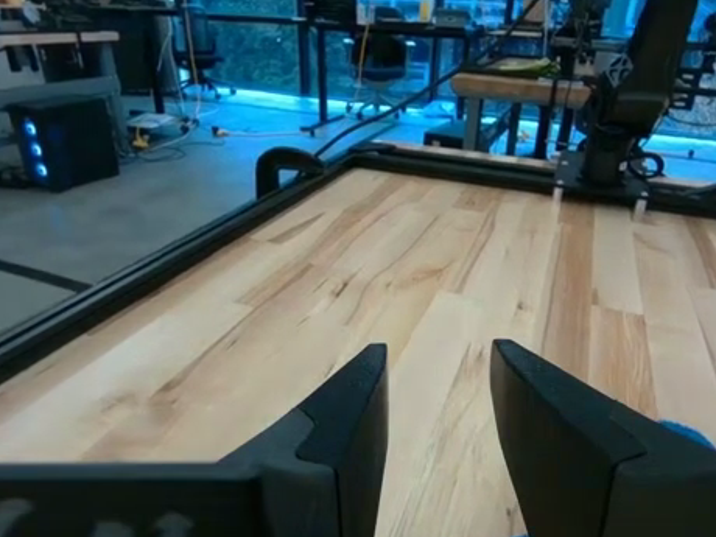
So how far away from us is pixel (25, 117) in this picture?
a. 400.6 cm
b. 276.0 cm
b
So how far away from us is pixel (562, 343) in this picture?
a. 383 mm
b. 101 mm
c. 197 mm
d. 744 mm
a
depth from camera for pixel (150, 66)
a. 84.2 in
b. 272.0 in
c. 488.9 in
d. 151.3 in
d
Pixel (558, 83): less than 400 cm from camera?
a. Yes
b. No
a
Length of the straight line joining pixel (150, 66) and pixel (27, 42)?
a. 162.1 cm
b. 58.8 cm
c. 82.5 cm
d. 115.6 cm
d
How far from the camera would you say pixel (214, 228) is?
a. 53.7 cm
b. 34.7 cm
a
